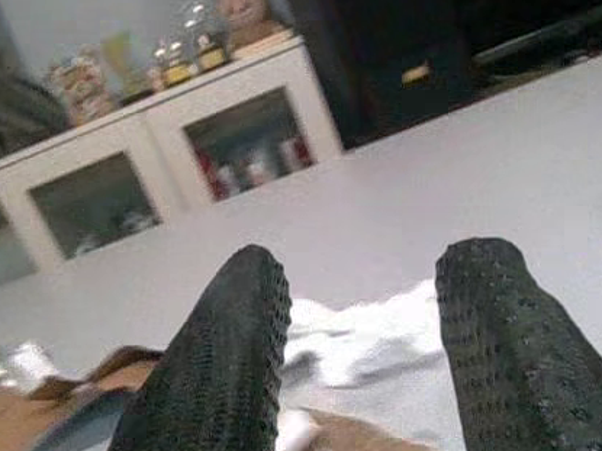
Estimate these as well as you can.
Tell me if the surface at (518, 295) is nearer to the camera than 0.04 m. No.
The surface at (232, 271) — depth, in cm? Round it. 9 cm.
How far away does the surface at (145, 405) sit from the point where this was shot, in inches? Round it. The depth is 3 in.
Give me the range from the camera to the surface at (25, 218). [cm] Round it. Roughly 121 cm.
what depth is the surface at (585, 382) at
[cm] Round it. I'd say 6 cm.
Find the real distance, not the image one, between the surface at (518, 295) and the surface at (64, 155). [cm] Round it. ~122 cm
